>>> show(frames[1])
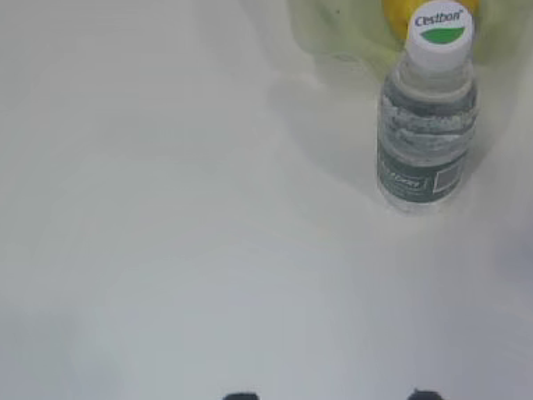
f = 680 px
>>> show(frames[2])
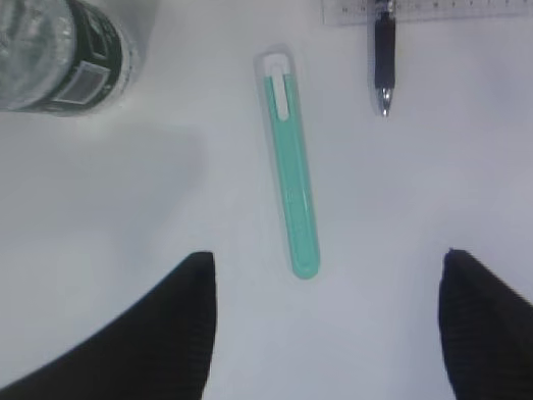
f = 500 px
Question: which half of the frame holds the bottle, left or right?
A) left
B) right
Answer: A) left

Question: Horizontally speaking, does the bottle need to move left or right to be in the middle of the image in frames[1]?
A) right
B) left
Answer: B) left

